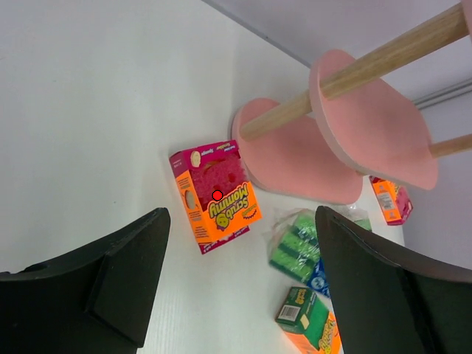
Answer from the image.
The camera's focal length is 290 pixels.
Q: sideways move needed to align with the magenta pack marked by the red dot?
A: 1.3 inches left
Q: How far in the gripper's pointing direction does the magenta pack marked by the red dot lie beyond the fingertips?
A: 6.6 inches
